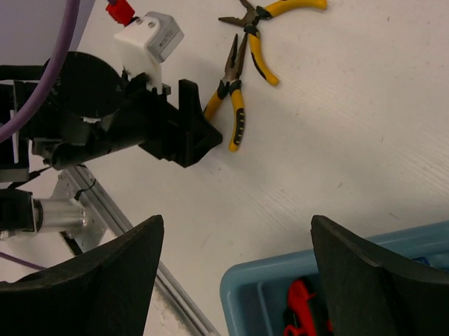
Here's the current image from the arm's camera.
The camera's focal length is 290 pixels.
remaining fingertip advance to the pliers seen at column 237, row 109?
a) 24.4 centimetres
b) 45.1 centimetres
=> a
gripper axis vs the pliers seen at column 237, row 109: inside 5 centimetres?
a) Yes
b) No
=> b
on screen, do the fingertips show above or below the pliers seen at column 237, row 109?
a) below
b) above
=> a
